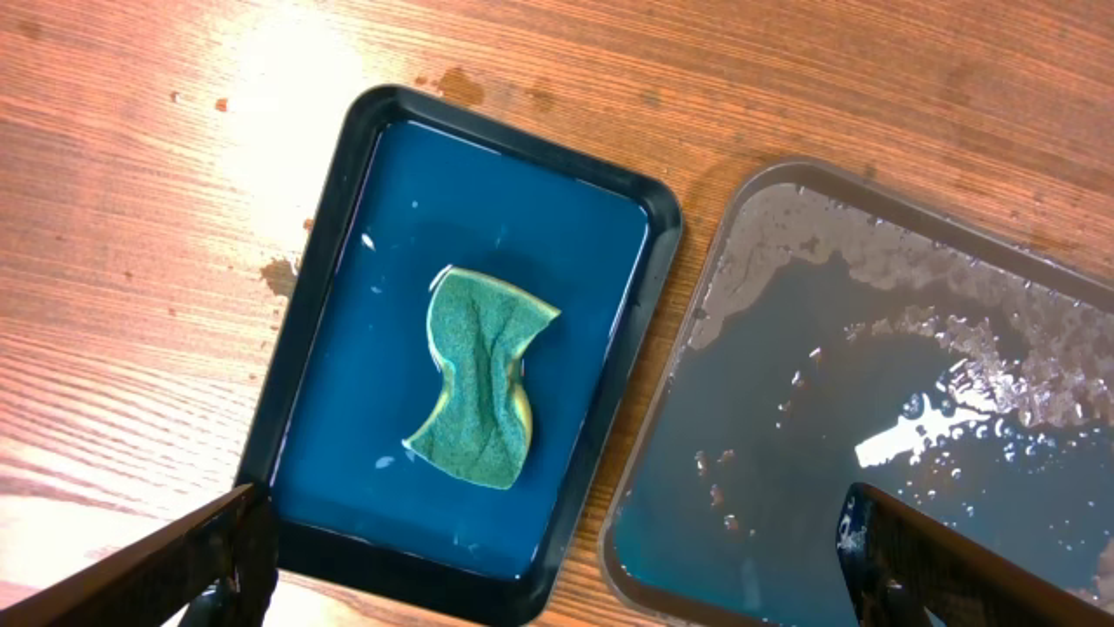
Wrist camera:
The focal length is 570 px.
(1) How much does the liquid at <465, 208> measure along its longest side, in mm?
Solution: 248 mm
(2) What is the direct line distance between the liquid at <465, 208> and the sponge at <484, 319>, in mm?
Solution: 71 mm
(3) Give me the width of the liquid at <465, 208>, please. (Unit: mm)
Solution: 169 mm
